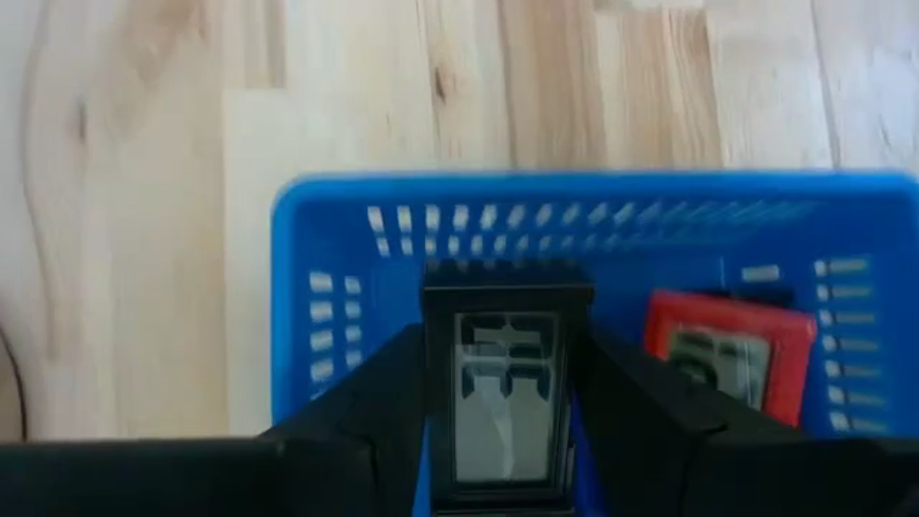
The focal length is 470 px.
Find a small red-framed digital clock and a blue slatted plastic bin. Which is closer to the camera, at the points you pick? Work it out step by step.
Small red-framed digital clock: pixel (735, 342), depth: about 11.1 cm
Blue slatted plastic bin: pixel (684, 231), depth: about 13.9 cm
Compare the depths: 11.1 < 13.9
Closer: small red-framed digital clock
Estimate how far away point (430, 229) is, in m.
0.125
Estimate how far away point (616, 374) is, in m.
0.078
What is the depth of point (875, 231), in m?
0.117
